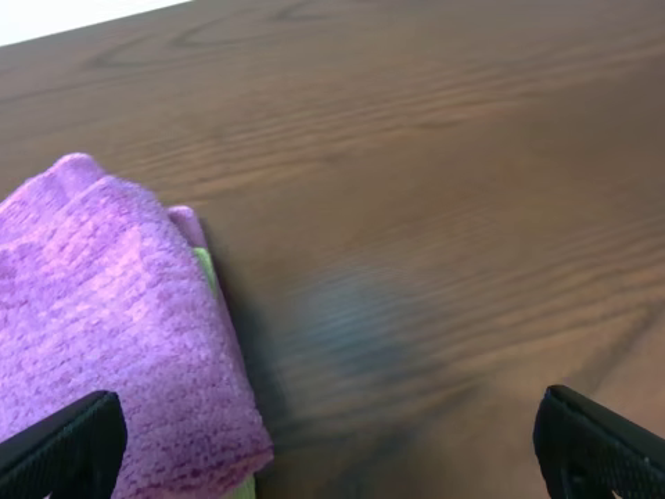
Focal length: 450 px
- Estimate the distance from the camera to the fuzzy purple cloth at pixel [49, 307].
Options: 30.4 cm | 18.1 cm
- 18.1 cm
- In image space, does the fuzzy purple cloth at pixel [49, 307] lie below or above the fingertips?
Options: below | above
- above
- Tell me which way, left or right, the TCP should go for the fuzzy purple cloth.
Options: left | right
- left
